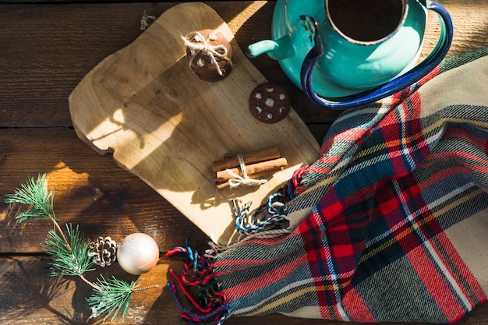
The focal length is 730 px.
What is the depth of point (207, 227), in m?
0.843
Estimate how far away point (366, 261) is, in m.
0.856
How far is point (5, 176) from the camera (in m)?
0.877
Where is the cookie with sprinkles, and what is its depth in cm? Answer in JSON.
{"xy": [209, 54], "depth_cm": 79.5}
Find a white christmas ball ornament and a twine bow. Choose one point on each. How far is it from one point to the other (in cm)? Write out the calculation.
White christmas ball ornament: at (137, 253), depth ≈ 82.4 cm
Twine bow: at (206, 48), depth ≈ 79.0 cm
Gap in the image plane ≈ 24.1 cm
Depth gap = 82.4 − 79.0 = 3.4 cm
Distance = √(gap in the image plane² + depth gap²) = √(24.1² + 3.4²) = 24.3 cm
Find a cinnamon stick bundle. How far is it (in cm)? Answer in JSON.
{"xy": [251, 166], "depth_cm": 83.0}
